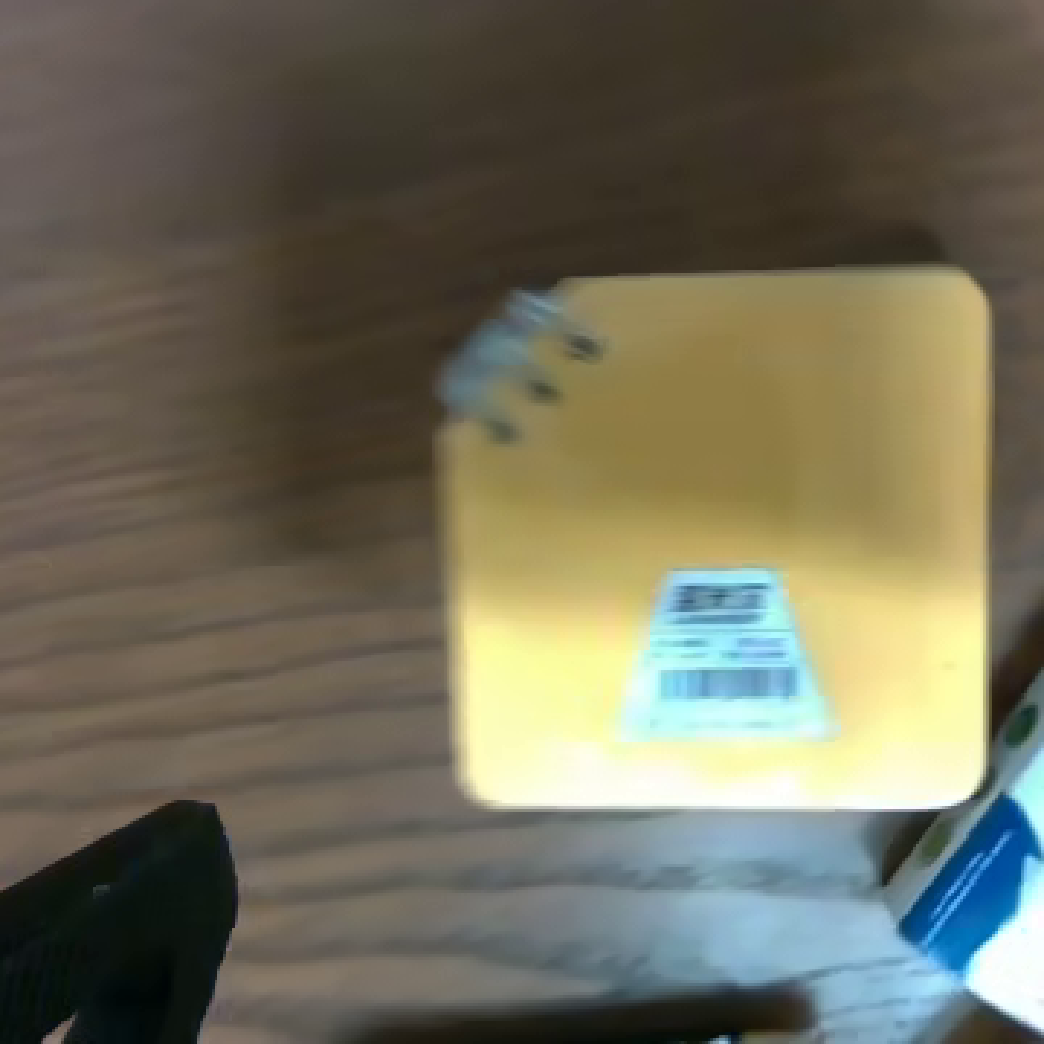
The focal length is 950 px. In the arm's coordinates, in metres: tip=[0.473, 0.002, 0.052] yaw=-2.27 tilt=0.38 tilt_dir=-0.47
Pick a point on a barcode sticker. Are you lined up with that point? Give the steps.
Barcode sticker: pixel (723, 682)
Where the gripper would land: (679, 718)
Gap right in the picture ≈ 0.006 m
Gap up in the picture ≈ 0.007 m
Picture right, in the arm's axes = (cos(yaw), sin(yaw)) = (cos(-2.27), sin(-2.27)) = (-0.644, -0.765)
Picture up, in the arm's axes = (-sin(yaw), cos(yaw)) = (0.765, -0.644)
Move = gap right × picture right + gap up × picture up = 0.006 × (-0.644, -0.765) + 0.007 × (0.765, -0.644) = (0.001, -0.009) m
New position = tip + move = (0.473, 0.002) + (0.001, -0.009) = (0.474, -0.007) m
Length of the move = √(0.001² + (-0.009)²) = 0.009 m
Lined up (within 0.02 m)? 0.009 < 0.02, so yes
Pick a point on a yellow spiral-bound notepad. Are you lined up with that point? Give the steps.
Yellow spiral-bound notepad: pixel (717, 433)
Where the gripper would land: (679, 718)
Gap right in the picture ≈ 0.005 m
Gap up in the picture ≈ 0.044 m
Picture right, in the arm's axes = (cos(yaw), sin(yaw)) = (cos(-2.27), sin(-2.27)) = (-0.644, -0.765)
Picture up, in the arm's axes = (-sin(yaw), cos(yaw)) = (0.765, -0.644)
Move = gap right × picture right + gap up × picture up = 0.005 × (-0.644, -0.765) + 0.044 × (0.765, -0.644) = (0.030, -0.032) m
New position = tip + move = (0.473, 0.002) + (0.030, -0.032) = (0.503, -0.030) m
Length of the move = √(0.030² + (-0.032)²) = 0.044 m
Lined up (within 0.02 m)? 0.044 ≥ 0.02, so no
